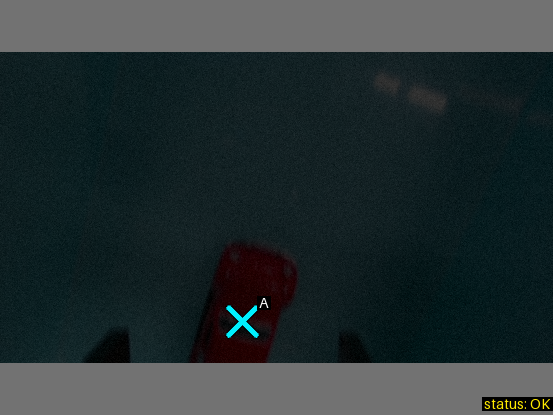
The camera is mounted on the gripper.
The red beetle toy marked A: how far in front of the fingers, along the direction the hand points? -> 2.8cm
